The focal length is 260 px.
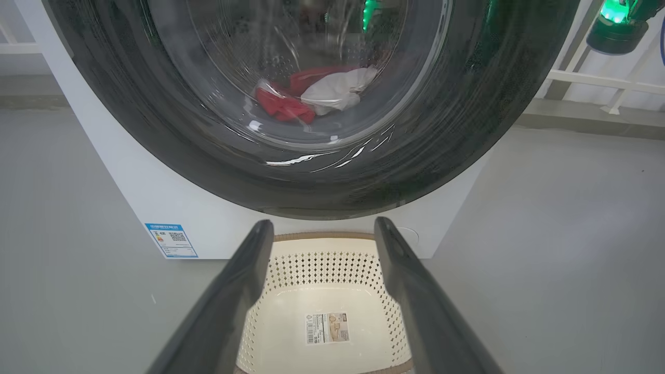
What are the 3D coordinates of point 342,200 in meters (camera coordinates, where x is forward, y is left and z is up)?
(0.364, -0.015, -0.027)

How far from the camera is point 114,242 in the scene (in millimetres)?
577

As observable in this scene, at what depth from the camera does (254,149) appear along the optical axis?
1.114ft

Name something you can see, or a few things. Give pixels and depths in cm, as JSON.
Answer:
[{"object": "door", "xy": [156, 129], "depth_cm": 29.2}, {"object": "basket", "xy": [322, 259], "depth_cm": 48.9}]

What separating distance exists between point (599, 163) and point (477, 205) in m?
0.628

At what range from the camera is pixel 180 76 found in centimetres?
29.3

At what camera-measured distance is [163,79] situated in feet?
0.914

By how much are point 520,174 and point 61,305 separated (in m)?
1.271

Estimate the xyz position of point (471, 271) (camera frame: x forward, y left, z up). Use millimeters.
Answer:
(566, -314, -204)

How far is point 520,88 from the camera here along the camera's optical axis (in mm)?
260

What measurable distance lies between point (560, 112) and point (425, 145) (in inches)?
47.44

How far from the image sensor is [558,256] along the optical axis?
60.5 centimetres

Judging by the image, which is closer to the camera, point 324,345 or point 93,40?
point 93,40

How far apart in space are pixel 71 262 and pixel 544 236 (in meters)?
1.150

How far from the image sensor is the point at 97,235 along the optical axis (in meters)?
0.585

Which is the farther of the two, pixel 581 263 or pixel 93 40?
pixel 581 263

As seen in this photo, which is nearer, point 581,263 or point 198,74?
point 198,74

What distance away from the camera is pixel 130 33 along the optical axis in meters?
0.248
